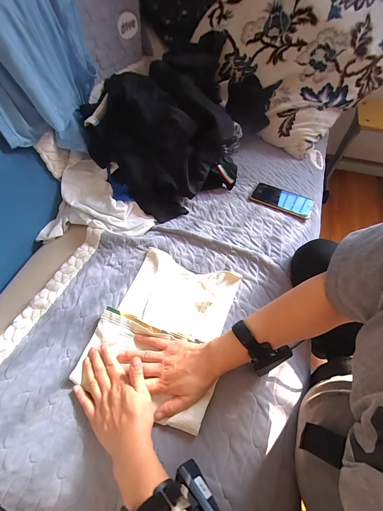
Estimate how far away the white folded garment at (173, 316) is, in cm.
46.5
